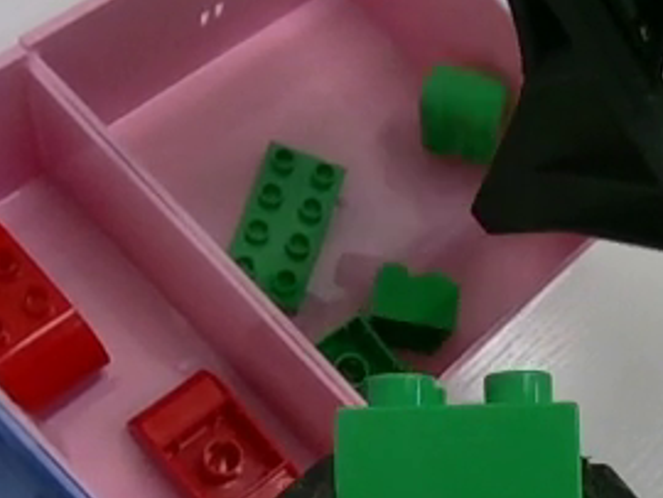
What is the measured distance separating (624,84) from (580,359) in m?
0.207

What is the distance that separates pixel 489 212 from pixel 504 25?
0.118 metres

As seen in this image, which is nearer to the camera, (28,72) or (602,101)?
(602,101)

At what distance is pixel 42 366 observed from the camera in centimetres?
32.5

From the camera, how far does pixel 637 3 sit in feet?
0.667

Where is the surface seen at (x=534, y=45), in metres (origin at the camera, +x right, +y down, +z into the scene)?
(0.045, -0.045, 0.215)

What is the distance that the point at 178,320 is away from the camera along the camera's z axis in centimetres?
36.8

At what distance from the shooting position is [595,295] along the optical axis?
0.405 m

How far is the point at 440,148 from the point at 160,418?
0.158 meters

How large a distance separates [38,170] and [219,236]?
0.221ft

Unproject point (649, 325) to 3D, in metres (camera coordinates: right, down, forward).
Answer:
(0.138, 0.032, 0.403)

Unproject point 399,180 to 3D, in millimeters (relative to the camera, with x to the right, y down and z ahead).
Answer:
(29, -28, 407)

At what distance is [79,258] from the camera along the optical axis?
1.222 ft

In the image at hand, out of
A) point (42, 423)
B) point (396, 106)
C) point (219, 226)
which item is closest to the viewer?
point (42, 423)

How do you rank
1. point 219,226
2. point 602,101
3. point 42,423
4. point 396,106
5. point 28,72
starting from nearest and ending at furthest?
point 602,101 → point 28,72 → point 42,423 → point 219,226 → point 396,106

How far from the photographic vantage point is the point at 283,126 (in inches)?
16.06

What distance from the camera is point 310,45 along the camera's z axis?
1.394 ft

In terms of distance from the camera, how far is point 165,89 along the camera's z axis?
0.404 meters

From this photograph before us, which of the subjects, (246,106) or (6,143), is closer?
(6,143)

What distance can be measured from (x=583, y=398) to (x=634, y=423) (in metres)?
0.025

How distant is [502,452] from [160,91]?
1.006ft

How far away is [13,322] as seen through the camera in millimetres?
322
